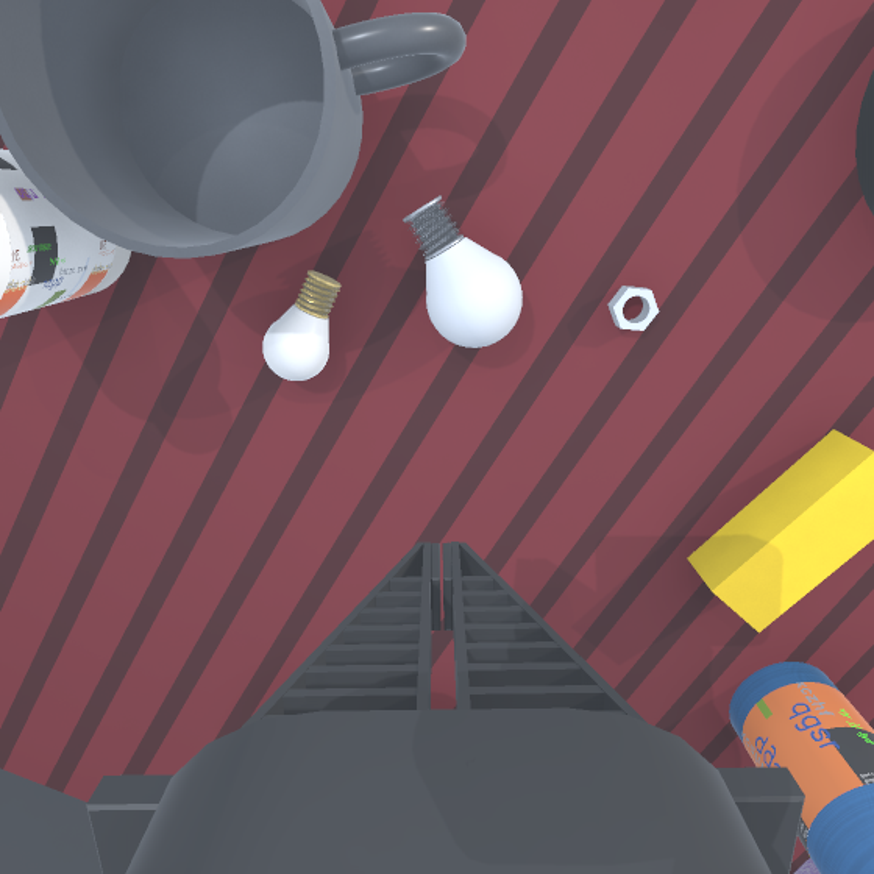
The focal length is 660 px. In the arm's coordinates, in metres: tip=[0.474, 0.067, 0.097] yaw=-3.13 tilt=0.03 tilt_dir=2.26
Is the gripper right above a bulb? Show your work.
Bulb: pixel (464, 283)
Where the gripper would land: (434, 427)
Gap right in the picture ≈ 0.011 m
Gap up in the picture ≈ 0.065 m
Picture right, in the arm's axes = (cos(yaw), sin(yaw)) = (cos(-3.13), sin(-3.13)) = (-1.000, -0.012)
Picture up, in the arm's axes = (-sin(yaw), cos(yaw)) = (0.012, -1.000)
Move = gap right × picture right + gap up × picture up = 0.011 × (-1.000, -0.012) + 0.065 × (0.012, -1.000) = (-0.010, -0.065) m
Goal = tip + move = (0.474, 0.067) + (-0.010, -0.065) = (0.464, 0.002) m
Distance to move = √((-0.010)² + (-0.065)²) = 0.066 m
Lined up (within 0.02 m)? 0.066 ≥ 0.02, so no
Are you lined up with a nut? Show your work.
Nut: pixel (645, 312)
Where the gripper would land: (434, 427)
Gap right in the picture ≈ 0.086 m
Gap up in the picture ≈ 0.049 m
Picture right, in the arm's axes = (cos(yaw), sin(yaw)) = (cos(-3.13), sin(-3.13)) = (-1.000, -0.012)
Picture up, in the arm's axes = (-sin(yaw), cos(yaw)) = (0.012, -1.000)
Move = gap right × picture right + gap up × picture up = 0.086 × (-1.000, -0.012) + 0.049 × (0.012, -1.000) = (-0.085, -0.050) m
Goal = tip + move = (0.474, 0.067) + (-0.085, -0.050) = (0.389, 0.017) m
Distance to move = √((-0.085)² + (-0.050)²) = 0.099 m
Lined up (within 0.02 m)? 0.099 ≥ 0.02, so no
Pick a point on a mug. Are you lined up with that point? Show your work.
Mug: pixel (198, 111)
Where the gripper would land: (434, 427)
Gap right in the picture ≈ -0.084 m
Gap up in the picture ≈ 0.124 m
Picture right, in the arm's axes = (cos(yaw), sin(yaw)) = (cos(-3.13), sin(-3.13)) = (-1.000, -0.012)
Picture up, in the arm's axes = (-sin(yaw), cos(yaw)) = (0.012, -1.000)
Move = gap right × picture right + gap up × picture up = -0.084 × (-1.000, -0.012) + 0.124 × (0.012, -1.000) = (0.085, -0.123) m
Goal = tip + move = (0.474, 0.067) + (0.085, -0.123) = (0.559, -0.056) m
Distance to move = √(0.085² + (-0.123)²) = 0.150 m
Lined up (within 0.02 m)? 0.150 ≥ 0.02, so no
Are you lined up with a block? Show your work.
Block: pixel (793, 532)
Where the gripper would land: (434, 427)
Gap right in the picture ≈ 0.149 m
Gap up in the picture ≈ -0.039 m
Picture right, in the arm's axes = (cos(yaw), sin(yaw)) = (cos(-3.13), sin(-3.13)) = (-1.000, -0.012)
Picture up, in the arm's axes = (-sin(yaw), cos(yaw)) = (0.012, -1.000)
Move = gap right × picture right + gap up × picture up = 0.149 × (-1.000, -0.012) + (-0.039) × (0.012, -1.000) = (-0.149, 0.037) m
Goal = tip + move = (0.474, 0.067) + (-0.149, 0.037) = (0.325, 0.104) m
Distance to move = √((-0.149)² + 0.037²) = 0.154 m
Lined up (within 0.02 m)? 0.154 ≥ 0.02, so no
